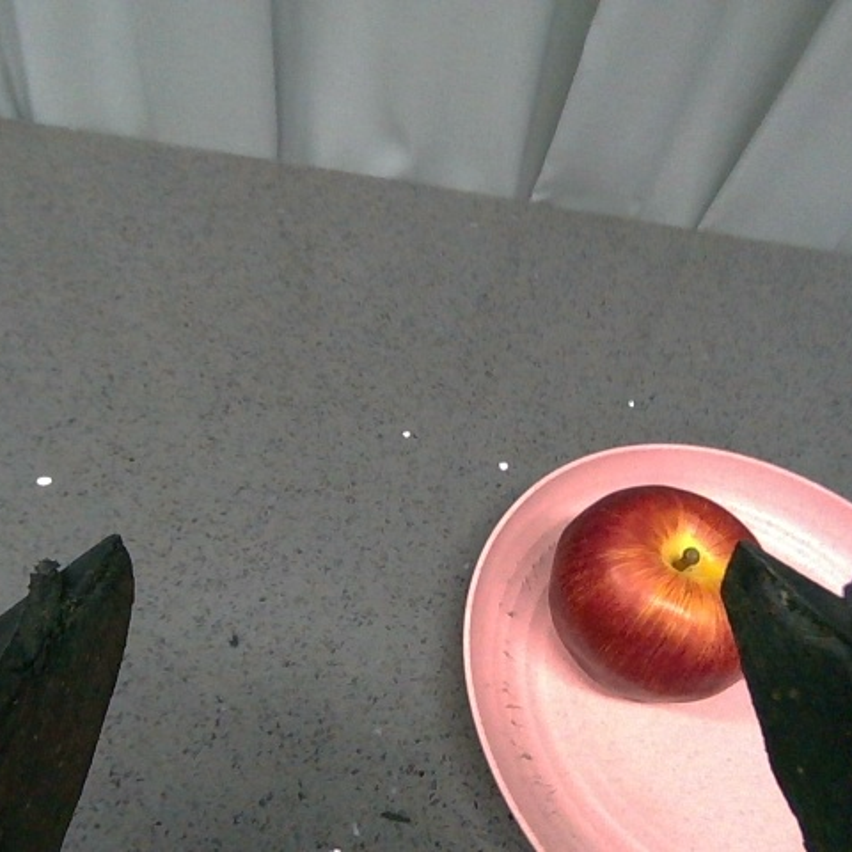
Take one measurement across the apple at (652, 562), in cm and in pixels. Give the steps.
True span: about 8.0 cm
Endpoints: (636, 700), (662, 485)
Span in pixels = sqrt((662 - 636)^2 + (700 - 485)^2) = 217 px
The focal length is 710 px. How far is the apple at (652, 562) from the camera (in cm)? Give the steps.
Distance = focal length * true span / span in pixels = 710 * 8.0 / 217 = 26.2 cm
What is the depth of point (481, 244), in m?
0.504
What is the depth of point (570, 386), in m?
0.414
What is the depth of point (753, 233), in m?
0.515
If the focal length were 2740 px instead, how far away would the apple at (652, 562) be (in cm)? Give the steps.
Distance = focal length * true span / span in pixels = 2740 * 8.0 / 217 = 101.0 cm
